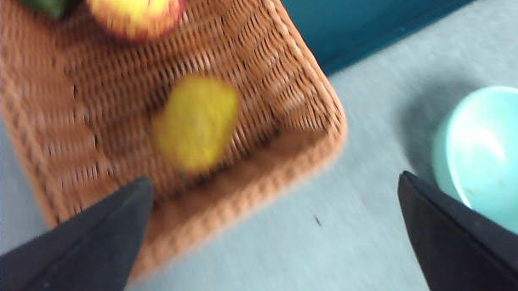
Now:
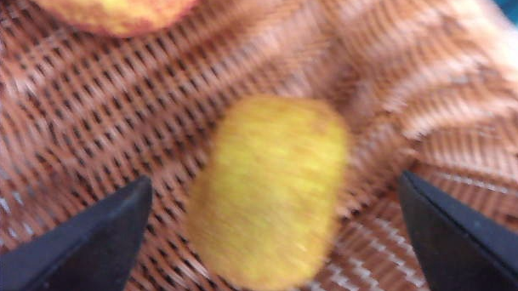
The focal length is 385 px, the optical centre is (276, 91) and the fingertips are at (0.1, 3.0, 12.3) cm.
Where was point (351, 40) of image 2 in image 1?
[252, 61]
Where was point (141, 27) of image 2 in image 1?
[143, 35]
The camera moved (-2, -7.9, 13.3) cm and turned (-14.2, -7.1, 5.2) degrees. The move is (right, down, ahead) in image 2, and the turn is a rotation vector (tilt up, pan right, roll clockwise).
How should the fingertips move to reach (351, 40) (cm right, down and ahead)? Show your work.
Same point in image 1: (252, 61)
Lens distortion: small
Without the rotation = (252, 61) rotated by (14.2, 7.1, -5.2) degrees = (293, -39)
Shift in y = -39 − 40 = -79 px
Pixels from centre = -39 − 91 = -130 px
Depth = (focal length × move down − pixels from centre × move ahead) ÷ shift = (385 × (-7.9) − (-130) × 13.3) ÷ (-79) = (-3041.5 − (-1729)) ÷ (-79) = -1312.5 ÷ (-79) = 16.6 cm
Right of the camera = (x − centre x) × depth ÷ focal length = (351 − 276) × 16.6 ÷ 385 = 3.2 cm
Down from the camera = (y − centre y) × depth ÷ focal length = (40 − 91) × 16.6 ÷ 385 = -2.2 cm
Offset = (right, down, depth) − fingertips = (3.2, -2.2, 16.6) − (0.1, 3.0, 12.3) = (3.1, -5.2, 4.3) cm
Between the fingers? no
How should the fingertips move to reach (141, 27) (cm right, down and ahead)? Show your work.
Same point in image 1: (143, 35)
Lens distortion: small
Without the rotation = (143, 35) rotated by (14.2, 7.1, -5.2) degrees = (179, -53)
Shift in y = -53 − 27 = -80 px
Pixels from centre = -53 − 91 = -144 px
Depth = (focal length × move down − pixels from centre × move ahead) ÷ shift = (385 × (-7.9) − (-144) × 13.3) ÷ (-80) = (-3041.5 − (-1915.2)) ÷ (-80) = -1126.3 ÷ (-80) = 14.1 cm
Right of the camera = (x − centre x) × depth ÷ focal length = (141 − 276) × 14.1 ÷ 385 = -4.9 cm
Down from the camera = (y − centre y) × depth ÷ focal length = (27 − 91) × 14.1 ÷ 385 = -2.3 cm
Offset = (right, down, depth) − fingertips = (-4.9, -2.3, 14.1) − (0.1, 3.0, 12.3) = (-5.0, -5.3, 1.8) cm
Between the fingers? no
